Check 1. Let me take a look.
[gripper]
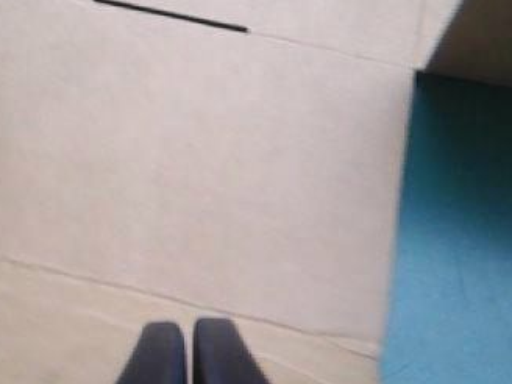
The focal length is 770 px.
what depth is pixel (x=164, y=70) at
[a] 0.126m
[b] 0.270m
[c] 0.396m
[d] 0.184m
b

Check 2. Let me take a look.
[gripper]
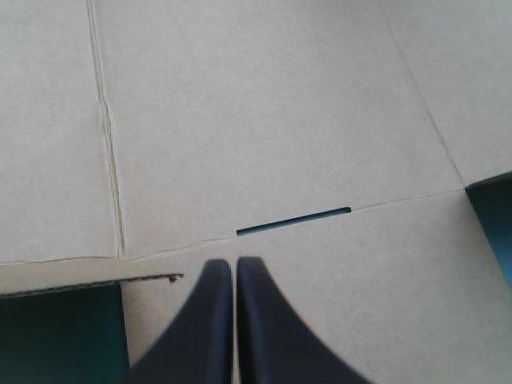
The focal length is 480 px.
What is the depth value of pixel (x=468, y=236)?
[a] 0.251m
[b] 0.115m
a

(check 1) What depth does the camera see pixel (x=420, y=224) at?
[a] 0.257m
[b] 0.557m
a

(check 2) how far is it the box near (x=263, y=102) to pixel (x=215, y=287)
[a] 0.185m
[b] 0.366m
a

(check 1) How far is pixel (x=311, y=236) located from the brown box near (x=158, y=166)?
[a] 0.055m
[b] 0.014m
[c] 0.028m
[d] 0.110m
a

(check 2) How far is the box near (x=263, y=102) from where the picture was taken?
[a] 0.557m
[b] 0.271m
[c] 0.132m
b

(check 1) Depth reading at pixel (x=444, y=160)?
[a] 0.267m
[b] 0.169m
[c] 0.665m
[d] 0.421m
a

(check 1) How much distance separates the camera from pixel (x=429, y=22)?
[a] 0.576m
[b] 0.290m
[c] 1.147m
b

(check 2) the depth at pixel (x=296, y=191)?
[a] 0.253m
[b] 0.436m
a

